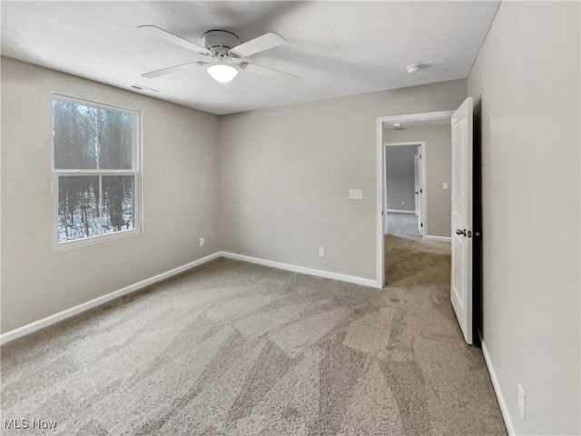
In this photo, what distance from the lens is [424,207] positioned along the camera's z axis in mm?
6078

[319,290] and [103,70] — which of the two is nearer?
[103,70]

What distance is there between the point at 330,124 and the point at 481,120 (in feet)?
6.10

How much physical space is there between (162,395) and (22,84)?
2805 mm

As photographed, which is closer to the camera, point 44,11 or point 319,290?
point 44,11

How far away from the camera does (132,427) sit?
1.58 m

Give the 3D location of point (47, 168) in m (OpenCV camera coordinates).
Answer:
(-2.28, -0.46, 2.65)

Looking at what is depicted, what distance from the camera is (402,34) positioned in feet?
6.65

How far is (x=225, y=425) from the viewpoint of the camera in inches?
62.4

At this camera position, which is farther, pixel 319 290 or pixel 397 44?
pixel 319 290

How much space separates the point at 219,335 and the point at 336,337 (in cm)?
103

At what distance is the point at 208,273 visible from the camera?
406 centimetres

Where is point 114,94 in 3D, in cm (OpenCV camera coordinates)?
(-198, -138, 318)

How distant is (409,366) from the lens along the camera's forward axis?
6.73ft

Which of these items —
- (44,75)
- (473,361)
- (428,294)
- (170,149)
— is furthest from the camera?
(170,149)

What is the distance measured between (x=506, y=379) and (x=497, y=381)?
203mm

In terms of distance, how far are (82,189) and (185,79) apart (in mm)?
1585

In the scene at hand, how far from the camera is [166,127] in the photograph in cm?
381

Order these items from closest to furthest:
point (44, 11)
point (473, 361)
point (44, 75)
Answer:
point (44, 11)
point (473, 361)
point (44, 75)

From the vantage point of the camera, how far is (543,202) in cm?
110

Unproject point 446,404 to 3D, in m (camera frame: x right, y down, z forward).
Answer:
(0.94, 1.12, 1.70)

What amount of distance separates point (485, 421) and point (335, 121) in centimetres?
322

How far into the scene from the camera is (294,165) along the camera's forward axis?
4059mm
